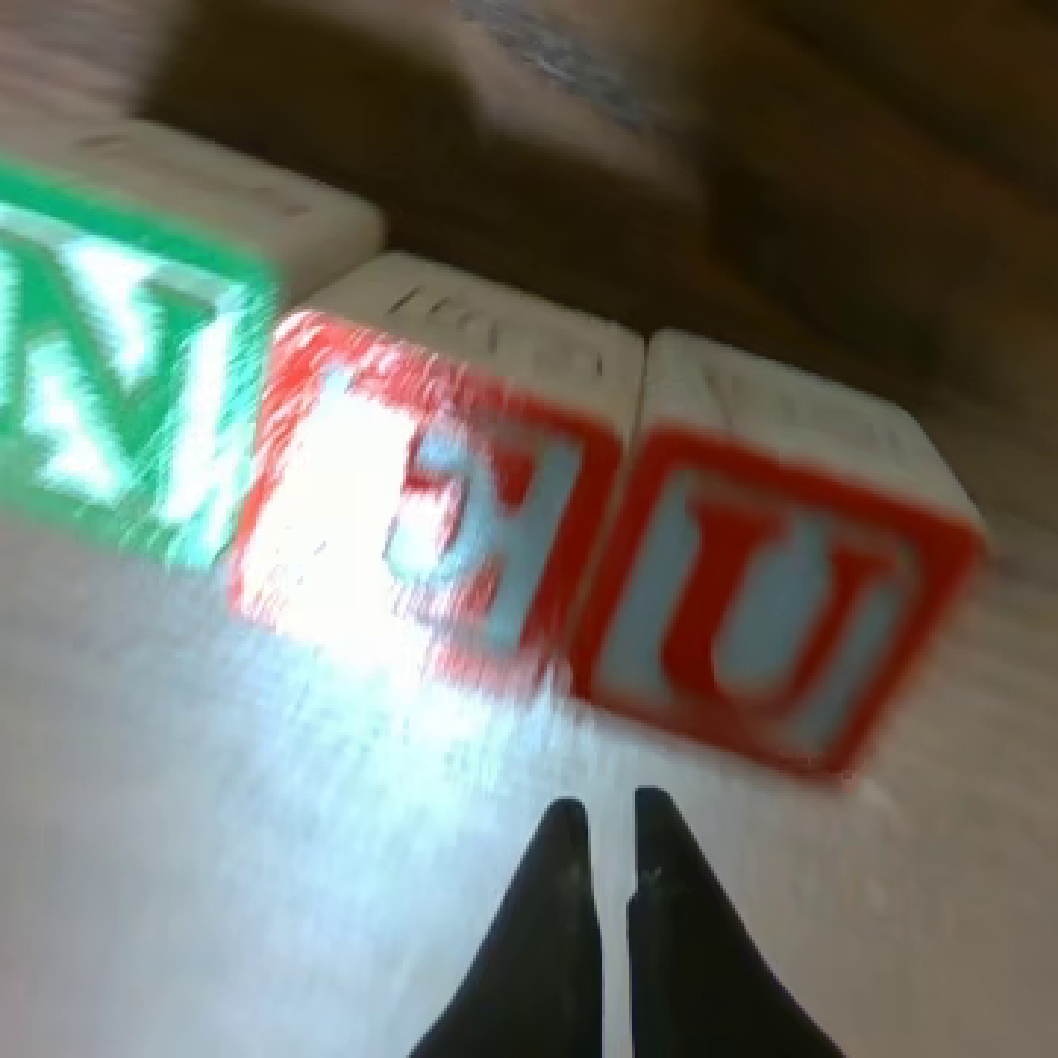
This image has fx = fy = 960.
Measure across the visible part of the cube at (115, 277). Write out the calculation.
Real size ≈ 3.9 cm
Opposite edges: (32, 513), (168, 131)
Size in the image = sqrt((168 - 32)^2 + (513 - 131)^2) = 405 px
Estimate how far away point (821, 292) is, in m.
0.099
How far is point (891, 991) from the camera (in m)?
0.140
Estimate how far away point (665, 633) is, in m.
0.083
